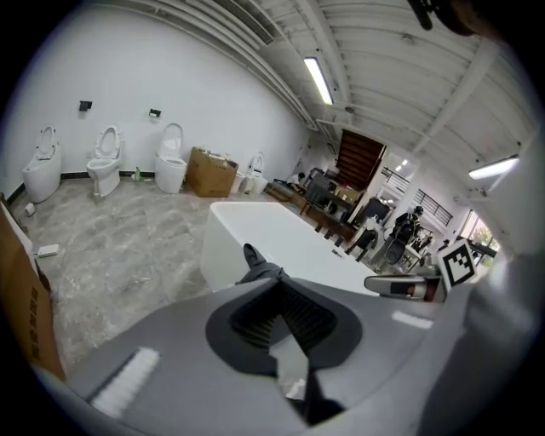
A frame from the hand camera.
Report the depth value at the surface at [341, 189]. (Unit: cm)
Approx. 293.3 cm.
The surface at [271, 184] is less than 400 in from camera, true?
Yep.
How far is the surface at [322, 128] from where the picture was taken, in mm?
Approx. 3414 mm.
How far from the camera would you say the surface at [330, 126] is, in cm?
Approx. 323.9 cm.
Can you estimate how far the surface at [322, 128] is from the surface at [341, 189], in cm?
Approx. 214.1 cm.
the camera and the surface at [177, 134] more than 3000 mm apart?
Nope.
